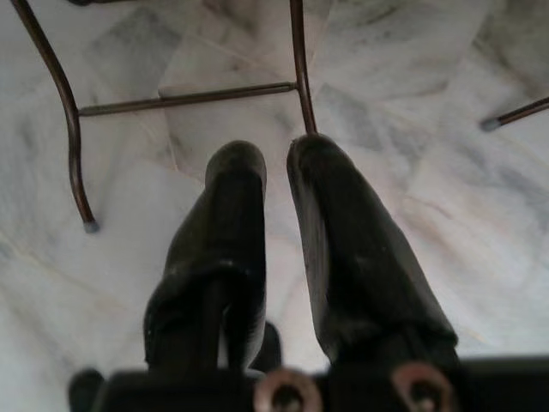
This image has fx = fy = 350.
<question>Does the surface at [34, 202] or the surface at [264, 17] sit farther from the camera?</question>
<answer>It's the surface at [264, 17].</answer>
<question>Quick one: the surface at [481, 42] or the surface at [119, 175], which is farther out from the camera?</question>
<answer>The surface at [481, 42], I'd say.</answer>
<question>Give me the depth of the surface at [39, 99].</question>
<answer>Roughly 81.0cm.</answer>
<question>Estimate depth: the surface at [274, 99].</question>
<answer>Depth: 78.5cm.</answer>
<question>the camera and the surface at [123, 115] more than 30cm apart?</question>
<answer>yes</answer>
